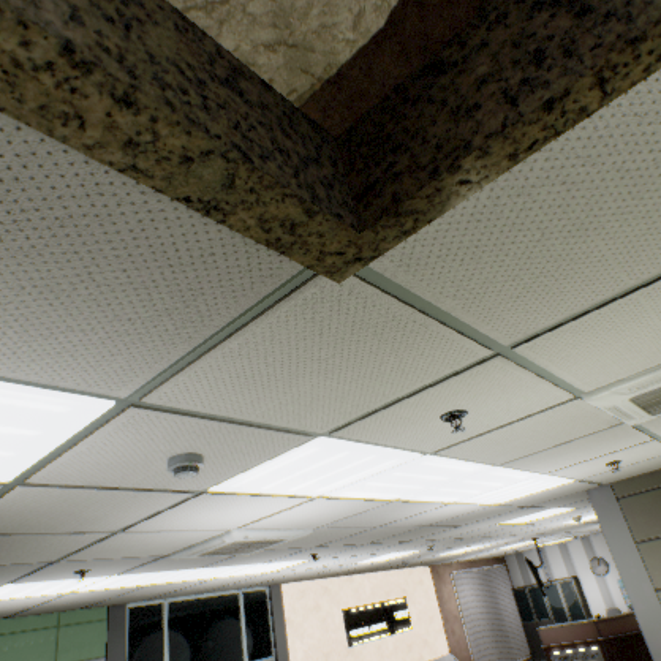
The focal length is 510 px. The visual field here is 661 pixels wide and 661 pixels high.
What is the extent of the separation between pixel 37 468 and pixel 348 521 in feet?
10.8

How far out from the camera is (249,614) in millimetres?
9644

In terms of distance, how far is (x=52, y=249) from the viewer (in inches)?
43.7

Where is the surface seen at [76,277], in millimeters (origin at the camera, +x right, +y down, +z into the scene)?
(-584, -120, 1199)

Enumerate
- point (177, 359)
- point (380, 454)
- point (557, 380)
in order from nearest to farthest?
1. point (177, 359)
2. point (557, 380)
3. point (380, 454)

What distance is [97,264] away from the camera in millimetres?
1173

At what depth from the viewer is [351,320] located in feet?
5.16

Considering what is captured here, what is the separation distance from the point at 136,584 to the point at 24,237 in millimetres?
6408

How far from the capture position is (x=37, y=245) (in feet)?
3.59

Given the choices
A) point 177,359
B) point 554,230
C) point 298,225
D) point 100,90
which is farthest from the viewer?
point 177,359

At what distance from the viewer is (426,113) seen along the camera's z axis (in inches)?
41.5

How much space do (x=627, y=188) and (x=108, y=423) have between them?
186cm

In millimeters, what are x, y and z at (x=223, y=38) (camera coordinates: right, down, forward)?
(-203, -559, 999)

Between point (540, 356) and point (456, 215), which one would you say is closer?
point (456, 215)

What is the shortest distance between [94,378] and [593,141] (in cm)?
153

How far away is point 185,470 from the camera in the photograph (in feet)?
7.75

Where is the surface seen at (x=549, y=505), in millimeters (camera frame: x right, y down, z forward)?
(3021, 2411, 6775)

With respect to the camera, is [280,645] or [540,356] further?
[280,645]

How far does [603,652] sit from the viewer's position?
12.4 m

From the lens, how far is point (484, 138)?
3.06 feet

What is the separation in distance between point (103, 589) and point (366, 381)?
5.76 m

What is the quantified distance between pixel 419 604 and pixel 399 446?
12.5 m

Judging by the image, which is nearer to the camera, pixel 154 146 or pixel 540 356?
pixel 154 146
